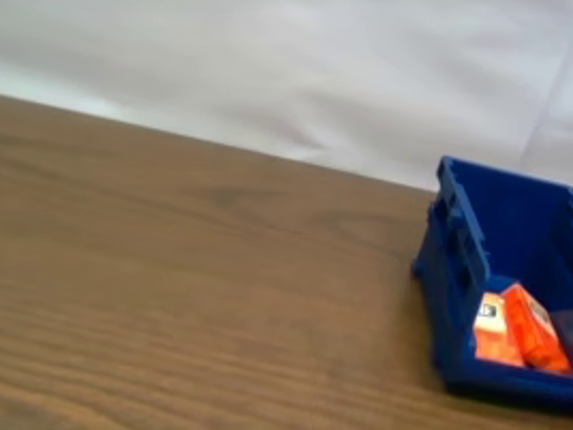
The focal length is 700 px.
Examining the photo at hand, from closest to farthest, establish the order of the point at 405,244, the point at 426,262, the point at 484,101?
1. the point at 426,262
2. the point at 405,244
3. the point at 484,101

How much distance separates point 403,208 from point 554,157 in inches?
5.56

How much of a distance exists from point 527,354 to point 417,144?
10.04 inches

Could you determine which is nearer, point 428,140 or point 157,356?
point 157,356

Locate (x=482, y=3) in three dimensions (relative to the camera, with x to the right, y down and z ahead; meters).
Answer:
(0.152, -0.162, 0.548)

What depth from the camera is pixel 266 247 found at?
1.595ft

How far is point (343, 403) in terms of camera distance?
1.187 feet

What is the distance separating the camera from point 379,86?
1.912 ft

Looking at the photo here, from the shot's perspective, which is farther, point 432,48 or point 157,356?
point 432,48

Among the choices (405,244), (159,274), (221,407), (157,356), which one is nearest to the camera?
(221,407)

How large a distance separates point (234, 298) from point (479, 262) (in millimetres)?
148

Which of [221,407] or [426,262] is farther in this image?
[426,262]

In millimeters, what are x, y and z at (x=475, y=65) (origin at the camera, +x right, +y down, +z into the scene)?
(153, -120, 569)

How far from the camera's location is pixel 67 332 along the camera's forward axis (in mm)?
365

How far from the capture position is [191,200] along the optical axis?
523 mm

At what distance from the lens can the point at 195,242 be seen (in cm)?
47.2

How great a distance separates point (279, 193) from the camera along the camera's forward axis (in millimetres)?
562

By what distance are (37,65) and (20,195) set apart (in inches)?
6.70

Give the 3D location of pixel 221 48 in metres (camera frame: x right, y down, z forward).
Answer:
(-0.053, -0.135, 0.581)

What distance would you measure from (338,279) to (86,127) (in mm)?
266

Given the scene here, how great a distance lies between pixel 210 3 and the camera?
56.6cm

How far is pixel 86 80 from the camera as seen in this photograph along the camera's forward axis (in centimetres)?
60.2

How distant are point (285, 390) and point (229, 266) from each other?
11.6cm
